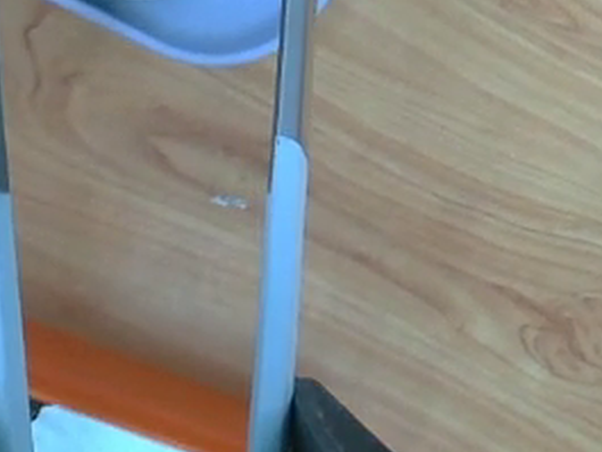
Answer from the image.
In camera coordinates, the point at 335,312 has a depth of 28.5 cm.
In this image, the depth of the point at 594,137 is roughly 30.1 cm.
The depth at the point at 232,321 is 27.7 cm.
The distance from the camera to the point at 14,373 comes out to 12.8 cm.
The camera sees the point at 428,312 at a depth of 29.3 cm.
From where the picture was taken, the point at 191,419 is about 23.7 cm away.
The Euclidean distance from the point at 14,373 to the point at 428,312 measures 18.1 cm.
